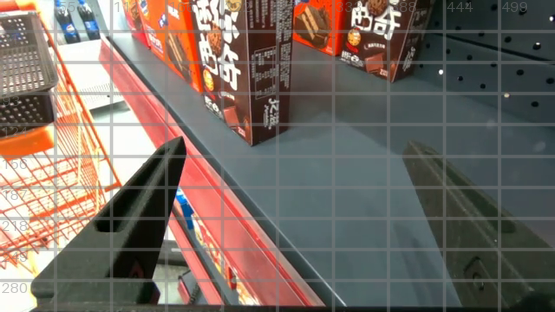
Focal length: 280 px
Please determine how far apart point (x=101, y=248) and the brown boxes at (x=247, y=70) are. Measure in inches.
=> 7 inches
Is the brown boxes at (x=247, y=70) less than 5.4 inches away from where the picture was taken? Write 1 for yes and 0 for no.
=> 0
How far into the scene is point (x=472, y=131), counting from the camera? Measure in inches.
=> 12 inches
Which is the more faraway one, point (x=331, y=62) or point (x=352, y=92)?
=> point (x=331, y=62)
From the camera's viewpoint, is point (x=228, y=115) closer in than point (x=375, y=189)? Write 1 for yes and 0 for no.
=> 0
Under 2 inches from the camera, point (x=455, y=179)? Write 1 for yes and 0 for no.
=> 0
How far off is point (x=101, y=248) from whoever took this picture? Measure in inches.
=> 3 inches
